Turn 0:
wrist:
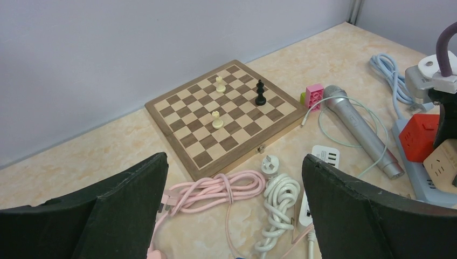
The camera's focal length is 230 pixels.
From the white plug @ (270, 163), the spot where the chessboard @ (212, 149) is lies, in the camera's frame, 10.8 centimetres to the left, 1.8 centimetres up and 6.3 centimetres forward.
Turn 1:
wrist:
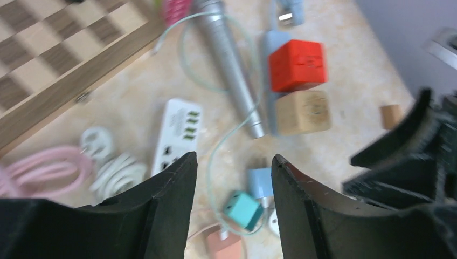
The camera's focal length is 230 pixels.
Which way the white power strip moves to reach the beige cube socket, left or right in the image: right.
